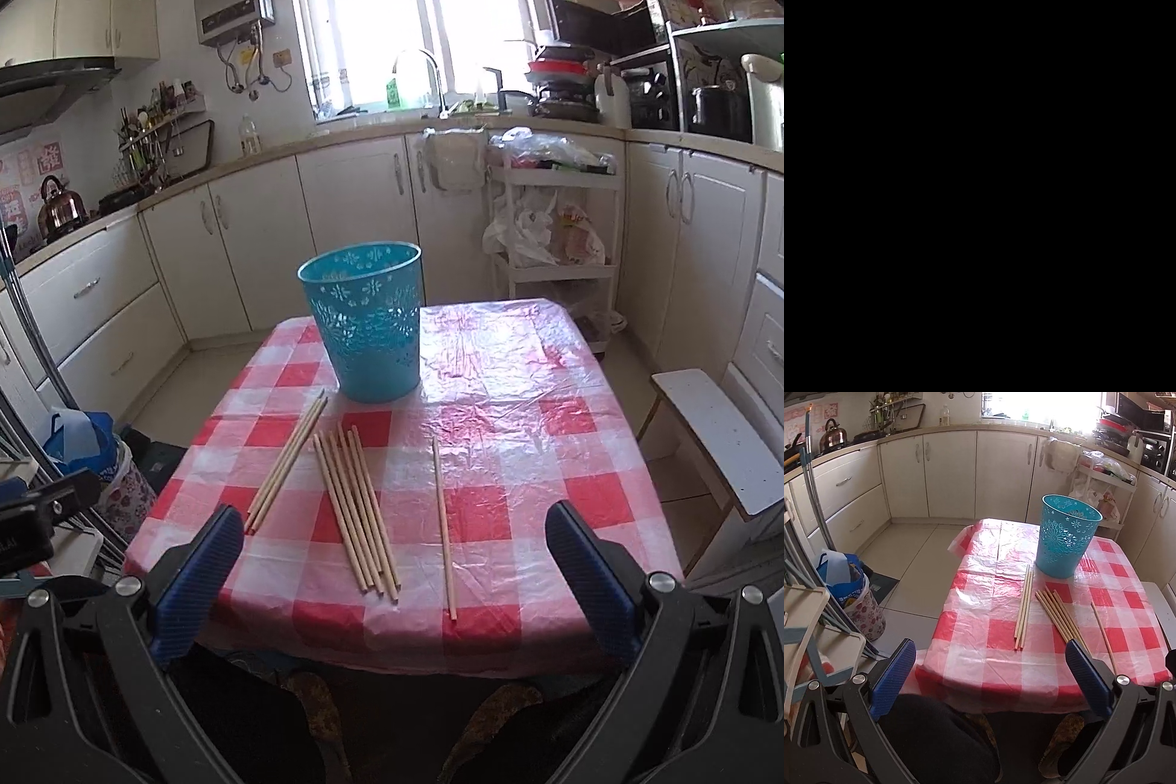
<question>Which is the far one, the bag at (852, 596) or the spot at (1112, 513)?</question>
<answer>The spot at (1112, 513)</answer>
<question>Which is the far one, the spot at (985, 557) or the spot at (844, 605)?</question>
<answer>The spot at (844, 605)</answer>
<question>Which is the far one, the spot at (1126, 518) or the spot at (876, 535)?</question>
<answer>The spot at (876, 535)</answer>
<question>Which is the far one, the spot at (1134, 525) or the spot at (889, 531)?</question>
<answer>The spot at (889, 531)</answer>
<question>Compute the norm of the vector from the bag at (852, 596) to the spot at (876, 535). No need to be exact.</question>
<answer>96 cm</answer>
